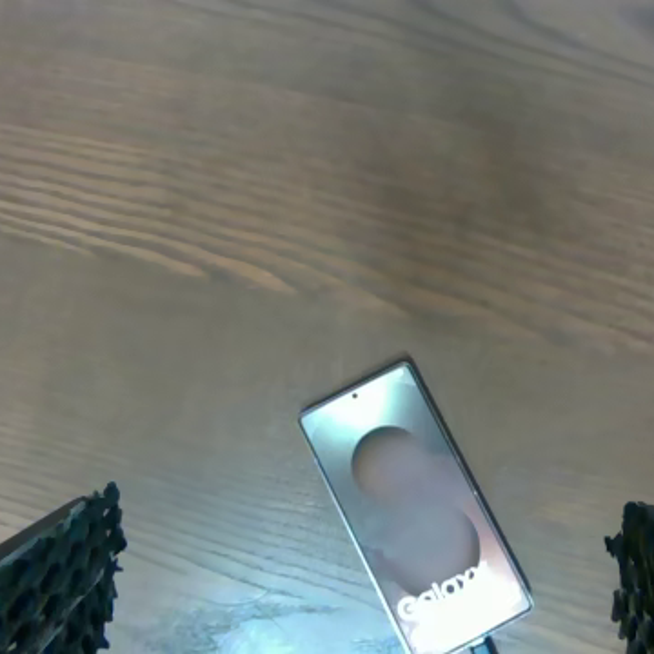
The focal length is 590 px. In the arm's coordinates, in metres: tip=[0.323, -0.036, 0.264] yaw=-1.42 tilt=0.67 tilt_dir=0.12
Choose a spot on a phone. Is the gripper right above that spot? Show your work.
Phone: at (445, 574)
Where the gripper would land: (367, 476)
Gap right in the picture ≈ 0.048 m
Gap up in the picture ≈ -0.058 m
Picture right, in the arm's axes = (cos(yaw), sin(yaw)) = (cos(-1.42), sin(-1.42)) = (0.150, -0.989)
Picture up, in the arm's axes = (-sin(yaw), cos(yaw)) = (0.989, 0.150)
Move = gap right · picture right + gap up · picture up = 0.048 · (0.150, -0.989) + (-0.058) · (0.989, 0.150) = (-0.050, -0.056) m
New position = tip + move = (0.323, -0.036) + (-0.050, -0.056) = (0.273, -0.092) m
Length of the move = √((-0.050)² + (-0.056)²) = 0.075 m
Lined up (within 0.02 m)? 0.075 ≥ 0.02, so no
